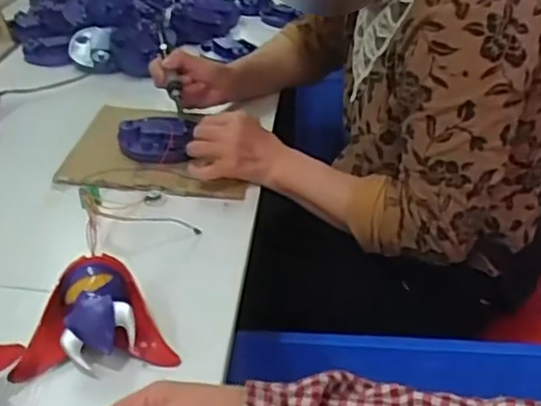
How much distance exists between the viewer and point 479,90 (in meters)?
0.664

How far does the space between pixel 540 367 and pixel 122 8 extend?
2.786 feet

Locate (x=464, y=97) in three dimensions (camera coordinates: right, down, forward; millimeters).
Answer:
(188, -103, 668)

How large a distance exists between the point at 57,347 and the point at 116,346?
0.047 metres

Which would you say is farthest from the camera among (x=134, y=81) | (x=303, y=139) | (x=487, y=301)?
(x=303, y=139)

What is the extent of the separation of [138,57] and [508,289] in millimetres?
634

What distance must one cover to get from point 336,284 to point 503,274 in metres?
0.209

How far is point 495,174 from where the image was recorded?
0.747 m

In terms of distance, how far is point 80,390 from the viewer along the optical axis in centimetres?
53.0

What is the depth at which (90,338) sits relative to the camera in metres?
0.530

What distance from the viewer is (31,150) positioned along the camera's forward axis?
0.894 meters

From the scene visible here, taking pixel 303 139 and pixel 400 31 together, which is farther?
pixel 303 139

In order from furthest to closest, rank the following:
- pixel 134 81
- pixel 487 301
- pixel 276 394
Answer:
pixel 134 81
pixel 487 301
pixel 276 394

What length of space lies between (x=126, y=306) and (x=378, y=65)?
42.9cm

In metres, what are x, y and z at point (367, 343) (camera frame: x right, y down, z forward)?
(0.111, 0.161, 0.781)

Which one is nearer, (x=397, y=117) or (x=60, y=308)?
(x=60, y=308)

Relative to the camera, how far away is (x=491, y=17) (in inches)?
25.45

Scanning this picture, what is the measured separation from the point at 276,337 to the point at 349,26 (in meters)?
0.479

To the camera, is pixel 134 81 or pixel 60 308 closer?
pixel 60 308

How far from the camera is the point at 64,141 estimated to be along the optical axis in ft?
3.036

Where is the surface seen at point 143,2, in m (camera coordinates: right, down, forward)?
(-0.245, -0.388, 1.308)

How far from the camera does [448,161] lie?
711mm

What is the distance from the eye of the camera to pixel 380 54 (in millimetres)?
791
